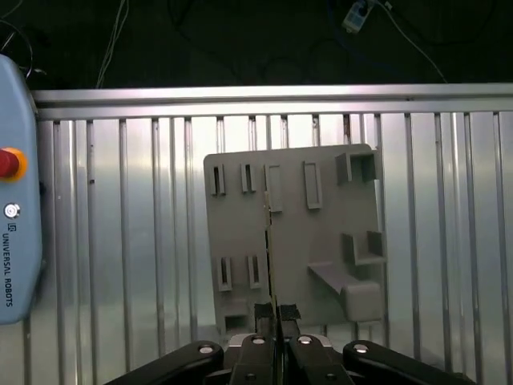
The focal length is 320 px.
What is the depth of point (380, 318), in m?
0.246
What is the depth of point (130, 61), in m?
1.195
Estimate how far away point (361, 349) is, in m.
0.108
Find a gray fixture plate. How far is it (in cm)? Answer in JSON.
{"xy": [321, 233], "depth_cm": 38.2}
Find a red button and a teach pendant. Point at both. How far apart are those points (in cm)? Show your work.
Red button: pixel (6, 163), depth ≈ 31.9 cm
Teach pendant: pixel (16, 241), depth ≈ 33.6 cm
Offset across the image ≈ 8.2 cm
Depth offset = 33.6 − 31.9 = 1.7 cm
Total distance = √(offset across the image² + depth offset²) = √(8.2² + 1.7²) = 8.4 cm
